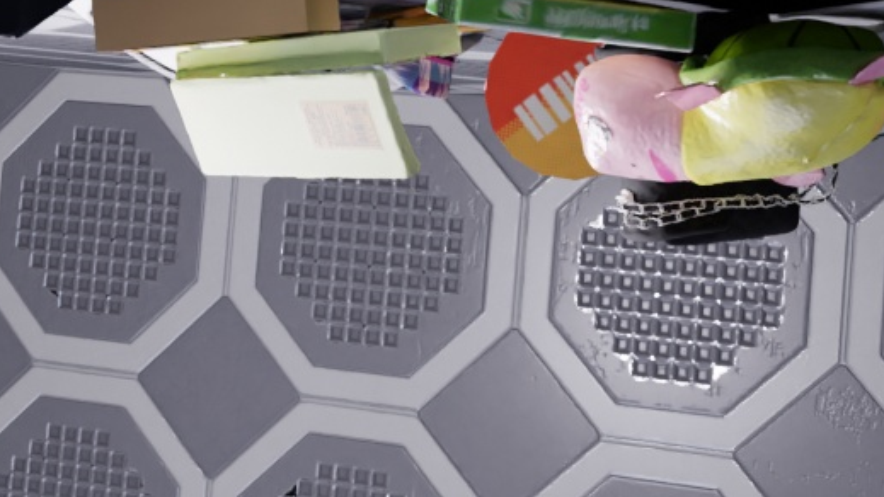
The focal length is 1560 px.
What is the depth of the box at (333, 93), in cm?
93.7
